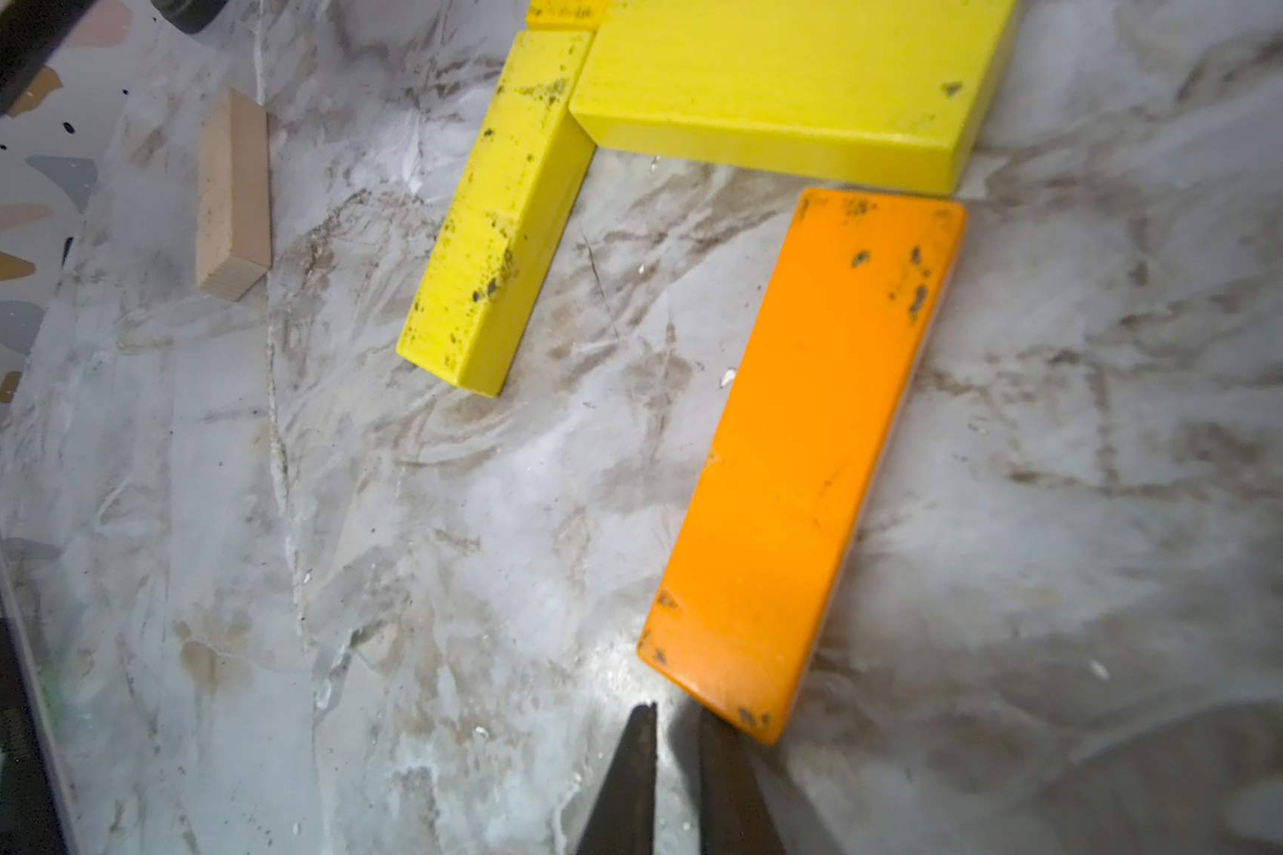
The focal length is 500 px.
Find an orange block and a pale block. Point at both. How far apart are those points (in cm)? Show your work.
Orange block: pixel (804, 465), depth ≈ 8.4 cm
Pale block: pixel (234, 194), depth ≈ 20.8 cm
Difference across the image ≈ 22.9 cm
Depth difference = 20.8 − 8.4 = 12.4 cm
Distance = √(difference across the image² + depth difference²) = √(22.9² + 12.4²) = 26.0 cm
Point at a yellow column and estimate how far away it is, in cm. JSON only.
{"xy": [495, 226], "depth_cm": 12.8}
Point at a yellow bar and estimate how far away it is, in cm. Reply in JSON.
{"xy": [788, 85], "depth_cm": 9.6}
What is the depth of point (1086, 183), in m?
0.084
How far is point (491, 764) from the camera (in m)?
0.120
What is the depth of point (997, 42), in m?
0.081
